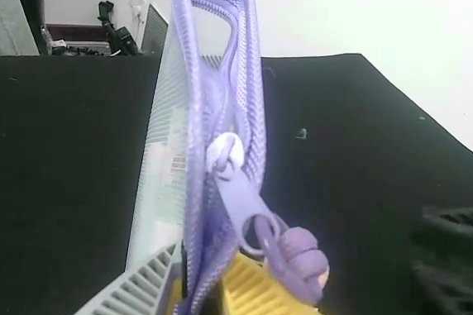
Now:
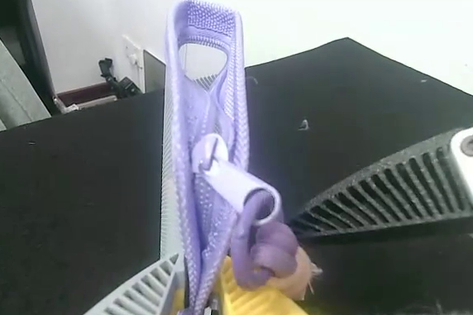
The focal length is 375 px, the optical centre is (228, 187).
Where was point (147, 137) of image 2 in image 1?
[143, 105]
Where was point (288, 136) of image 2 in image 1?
[285, 140]
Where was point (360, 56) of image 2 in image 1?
[368, 77]
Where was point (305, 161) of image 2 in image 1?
[297, 171]
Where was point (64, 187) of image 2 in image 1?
[45, 137]
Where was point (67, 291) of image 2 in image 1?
[28, 253]
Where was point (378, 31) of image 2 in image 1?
[392, 57]
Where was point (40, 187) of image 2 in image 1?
[18, 130]
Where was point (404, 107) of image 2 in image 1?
[400, 140]
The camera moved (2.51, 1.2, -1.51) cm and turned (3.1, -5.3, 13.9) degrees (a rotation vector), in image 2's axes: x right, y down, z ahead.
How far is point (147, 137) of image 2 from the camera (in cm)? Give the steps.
Same point in image 1: (143, 105)
Lens distortion: small
Corrected for the turn = (143, 105) rotated by (-3.1, 5.3, -13.9) degrees = (165, 145)
Disparity in x = 165 - 147 = 18 px
Pixels from centre = 165 - 228 = -63 px
Depth = (focal length * move right - pixels from centre * move ahead) / disparity = (375 * 2.51 - (-63) * (-1.51)) / 18 = (941.25 - 95.13) / 18 = 846.12 / 18 = 47.0 cm
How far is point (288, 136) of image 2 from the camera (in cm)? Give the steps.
Same point in image 1: (285, 140)
Lens distortion: small
Corrected for the turn = (285, 140) rotated by (-3.1, 5.3, -13.9) degrees = (310, 143)
Disparity in x = 310 - 288 = 22 px
Pixels from centre = 310 - 228 = 82 px
Depth = (focal length * move right - pixels from centre * move ahead) / disparity = (375 * 2.51 - 82 * (-1.51)) / 22 = (941.25 - (-123.82)) / 22 = 1065.07 / 22 = 48.4 cm
